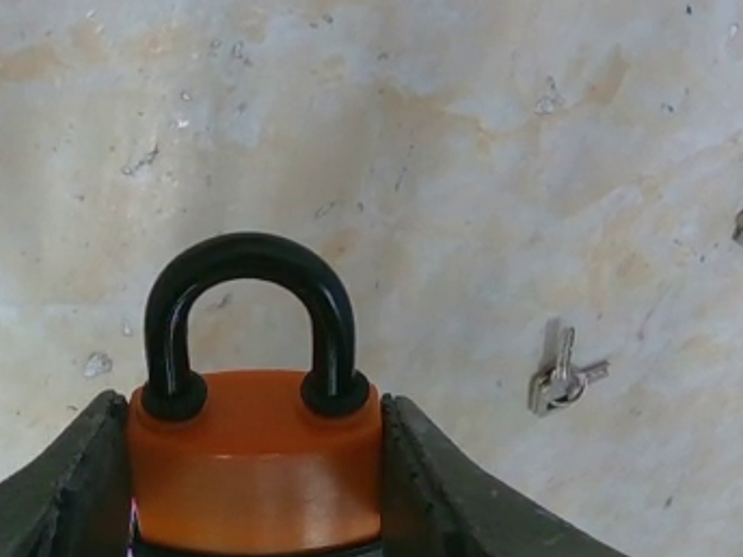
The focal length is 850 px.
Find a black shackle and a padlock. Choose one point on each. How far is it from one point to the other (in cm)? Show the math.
Black shackle: at (266, 257), depth ≈ 12.1 cm
Padlock: at (255, 467), depth ≈ 12.7 cm
Offset across the image ≈ 3.1 cm
Depth offset = 12.7 - 12.1 = 0.6 cm
Total distance = sqrt(offset across the image^2 + depth offset^2) = sqrt(3.1^2 + 0.6^2) = 3.2 cm
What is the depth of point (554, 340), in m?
0.337
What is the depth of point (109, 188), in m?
0.235
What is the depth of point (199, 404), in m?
0.135
